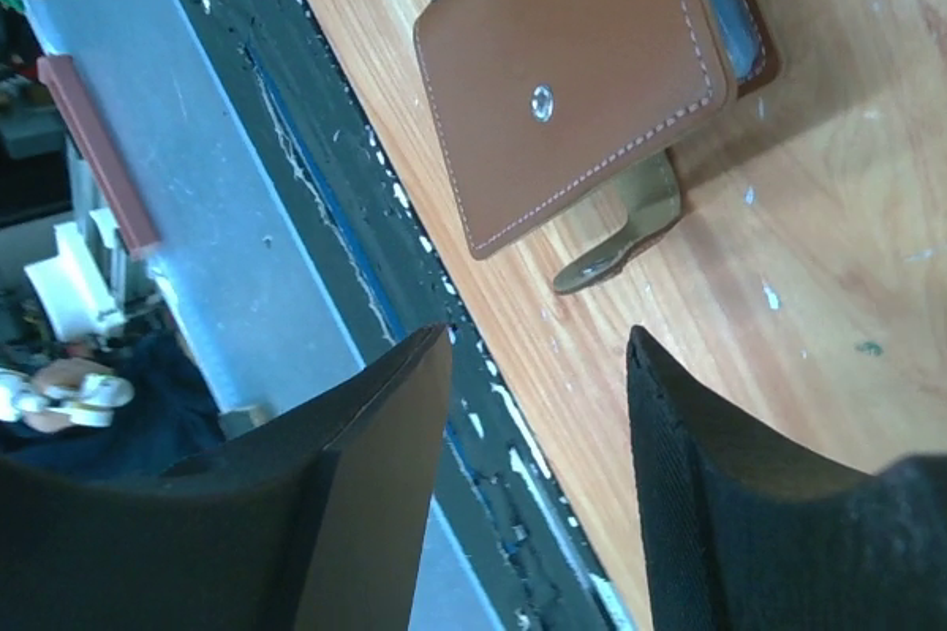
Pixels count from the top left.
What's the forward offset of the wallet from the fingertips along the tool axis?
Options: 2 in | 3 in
2 in
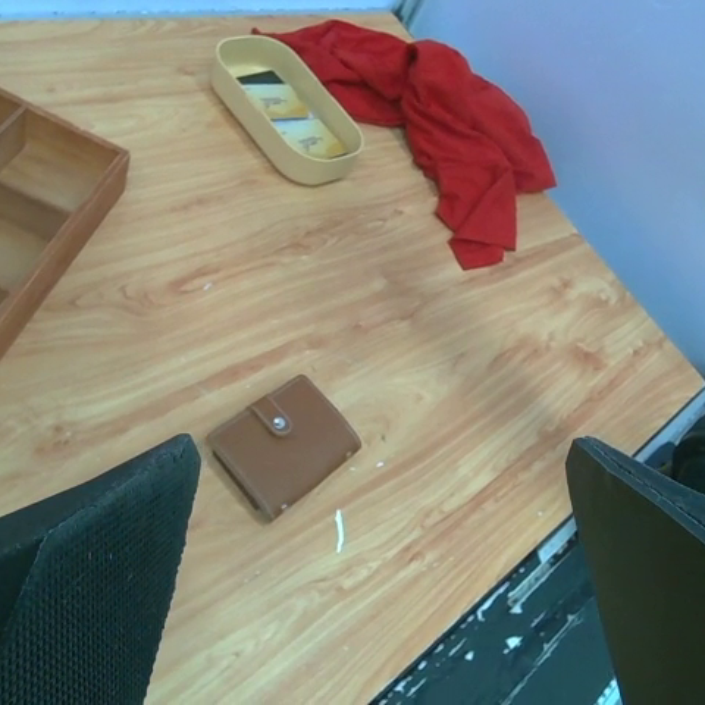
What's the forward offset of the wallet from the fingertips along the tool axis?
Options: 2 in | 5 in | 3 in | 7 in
7 in
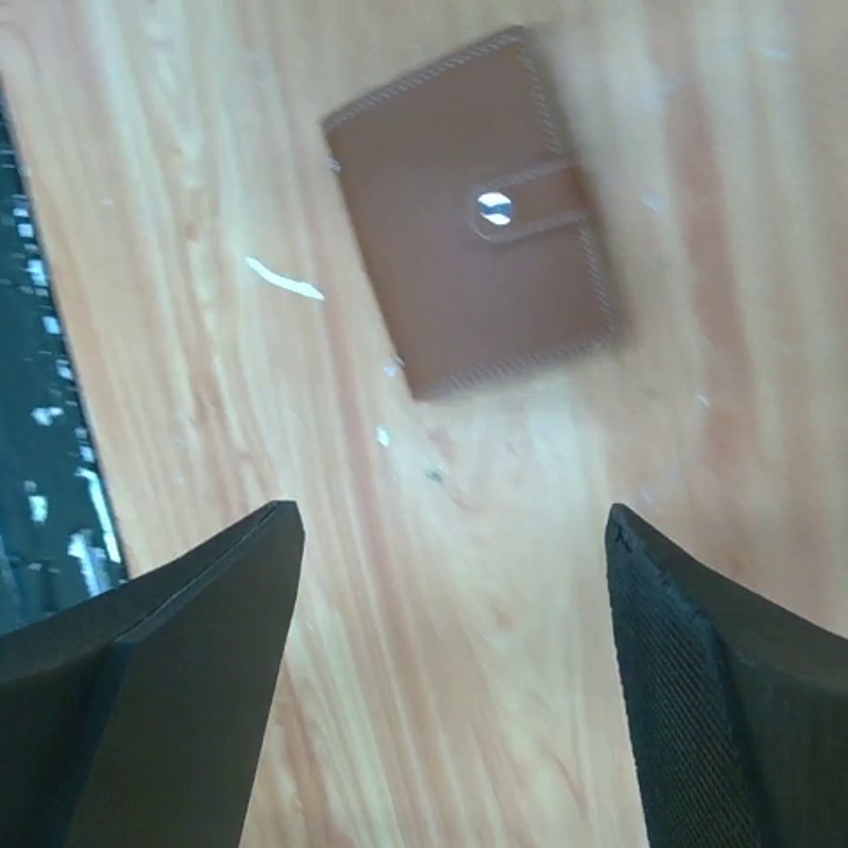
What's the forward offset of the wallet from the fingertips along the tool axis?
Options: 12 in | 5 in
5 in
